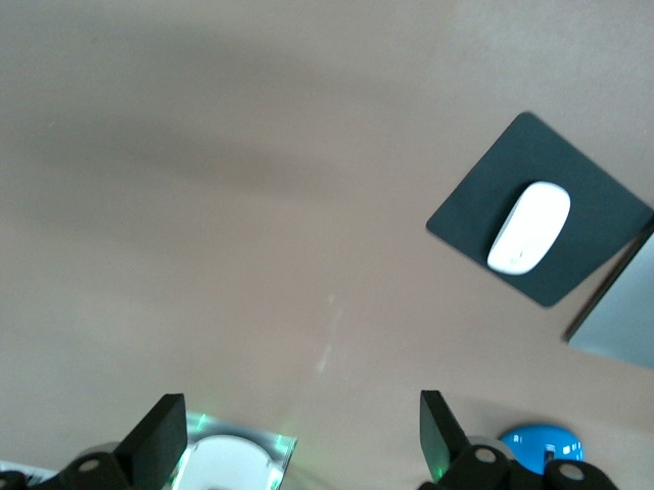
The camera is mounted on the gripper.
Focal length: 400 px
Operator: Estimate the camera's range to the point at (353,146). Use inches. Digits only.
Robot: 16.7
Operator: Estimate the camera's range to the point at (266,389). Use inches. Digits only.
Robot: 24.3
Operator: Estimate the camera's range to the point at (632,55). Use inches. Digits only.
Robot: 14.4
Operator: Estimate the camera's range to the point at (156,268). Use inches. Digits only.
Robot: 20.4
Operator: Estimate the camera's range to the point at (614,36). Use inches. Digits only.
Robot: 14.2
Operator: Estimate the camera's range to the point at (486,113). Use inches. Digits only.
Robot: 15.7
